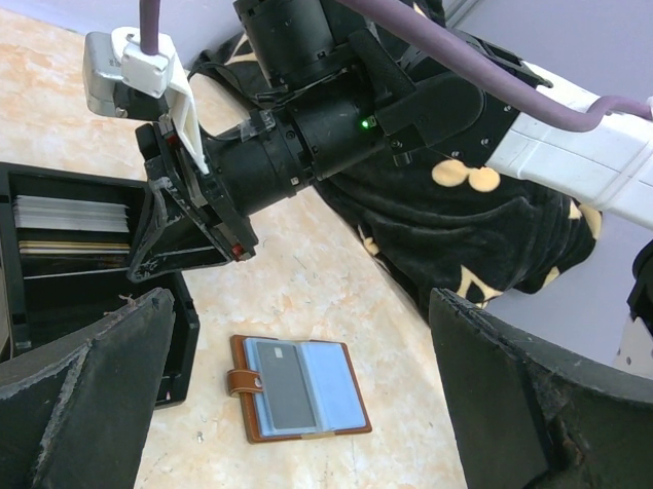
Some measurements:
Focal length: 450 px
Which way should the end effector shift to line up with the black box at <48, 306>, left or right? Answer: left
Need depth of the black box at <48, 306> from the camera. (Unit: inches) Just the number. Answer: 13.0
